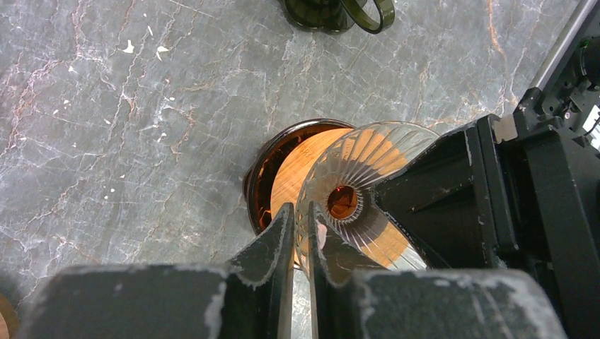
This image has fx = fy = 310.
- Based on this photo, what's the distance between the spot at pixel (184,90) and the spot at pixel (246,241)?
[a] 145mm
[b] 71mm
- [a]
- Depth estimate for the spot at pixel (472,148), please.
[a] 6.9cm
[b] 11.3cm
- [b]
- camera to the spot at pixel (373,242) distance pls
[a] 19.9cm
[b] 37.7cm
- [a]
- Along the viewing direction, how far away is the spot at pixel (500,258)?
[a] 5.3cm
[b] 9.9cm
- [b]
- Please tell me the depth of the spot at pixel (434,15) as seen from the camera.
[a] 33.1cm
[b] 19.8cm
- [a]
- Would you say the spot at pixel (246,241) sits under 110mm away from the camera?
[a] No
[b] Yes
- [a]
